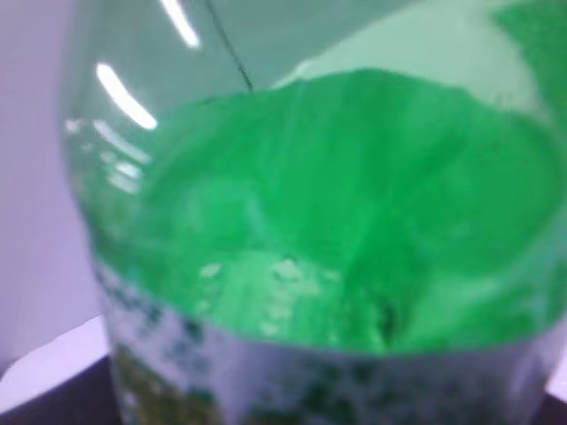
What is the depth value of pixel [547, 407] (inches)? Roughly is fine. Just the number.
3
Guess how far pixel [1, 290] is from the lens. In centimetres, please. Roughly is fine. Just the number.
35
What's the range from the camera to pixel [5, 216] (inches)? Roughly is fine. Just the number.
12
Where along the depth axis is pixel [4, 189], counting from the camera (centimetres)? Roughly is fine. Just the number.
30
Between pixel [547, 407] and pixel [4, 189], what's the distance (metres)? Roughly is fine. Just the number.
0.33
